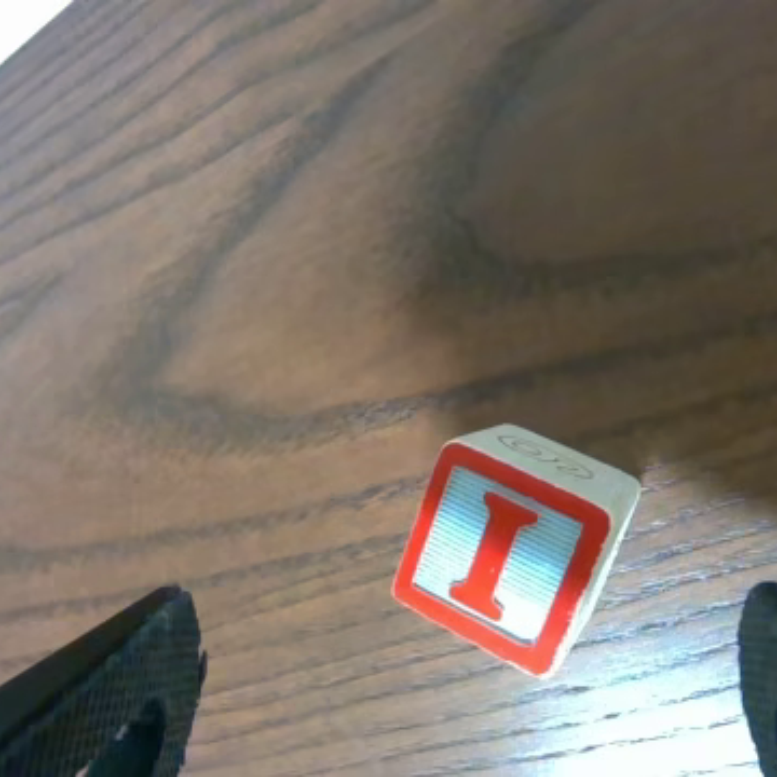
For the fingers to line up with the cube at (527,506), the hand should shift 1.0 cm to the right.
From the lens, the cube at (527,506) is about 10.8 cm away.
